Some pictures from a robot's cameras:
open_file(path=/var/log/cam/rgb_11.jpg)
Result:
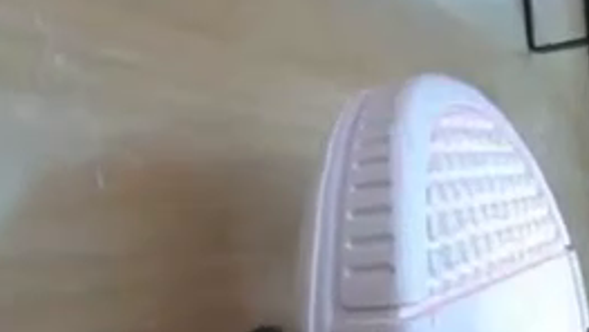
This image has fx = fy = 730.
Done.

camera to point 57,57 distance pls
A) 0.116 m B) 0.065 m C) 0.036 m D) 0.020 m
A) 0.116 m
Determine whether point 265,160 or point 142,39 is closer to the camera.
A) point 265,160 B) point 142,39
B) point 142,39
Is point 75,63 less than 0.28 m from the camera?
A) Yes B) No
A) Yes
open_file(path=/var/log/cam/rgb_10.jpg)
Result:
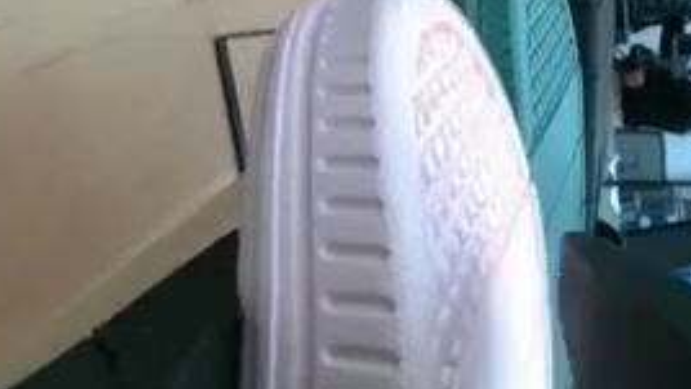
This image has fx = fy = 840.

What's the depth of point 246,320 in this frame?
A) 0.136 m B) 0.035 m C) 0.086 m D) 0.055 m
C) 0.086 m
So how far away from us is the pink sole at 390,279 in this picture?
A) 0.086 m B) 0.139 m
A) 0.086 m
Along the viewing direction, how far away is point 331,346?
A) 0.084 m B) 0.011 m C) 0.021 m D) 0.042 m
A) 0.084 m
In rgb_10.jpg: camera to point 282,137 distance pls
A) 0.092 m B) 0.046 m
A) 0.092 m
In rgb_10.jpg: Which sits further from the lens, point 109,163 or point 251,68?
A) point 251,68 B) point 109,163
A) point 251,68
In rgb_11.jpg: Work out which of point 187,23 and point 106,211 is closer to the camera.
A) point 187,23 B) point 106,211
B) point 106,211
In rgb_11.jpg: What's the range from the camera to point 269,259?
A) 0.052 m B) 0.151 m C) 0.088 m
B) 0.151 m
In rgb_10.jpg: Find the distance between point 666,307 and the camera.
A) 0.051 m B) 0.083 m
B) 0.083 m
